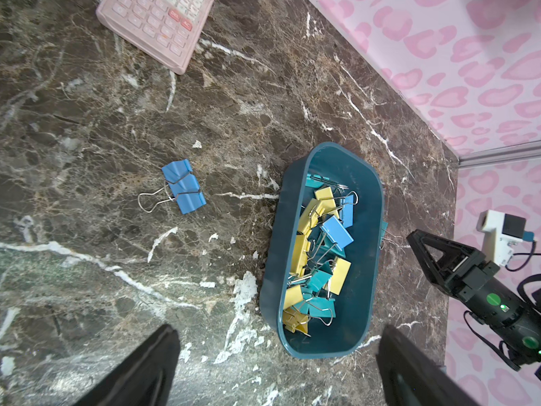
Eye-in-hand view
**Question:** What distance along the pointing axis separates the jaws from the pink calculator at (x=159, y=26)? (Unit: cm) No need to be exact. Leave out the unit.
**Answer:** 22

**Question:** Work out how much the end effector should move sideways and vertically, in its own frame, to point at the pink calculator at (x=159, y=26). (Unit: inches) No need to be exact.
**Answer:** 5 left / 5 up

